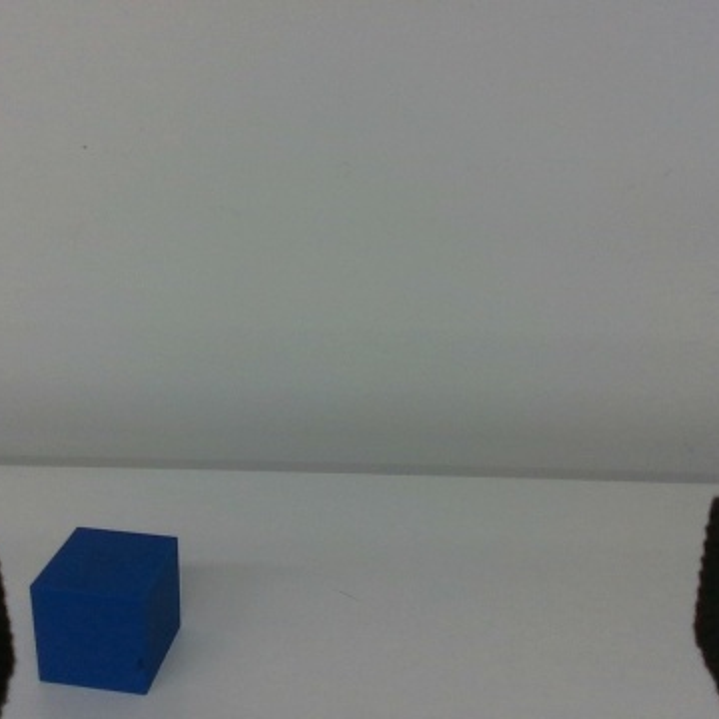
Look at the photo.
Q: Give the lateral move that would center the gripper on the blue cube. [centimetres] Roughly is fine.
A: left: 10
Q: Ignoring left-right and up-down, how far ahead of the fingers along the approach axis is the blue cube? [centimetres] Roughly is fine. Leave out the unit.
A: 24
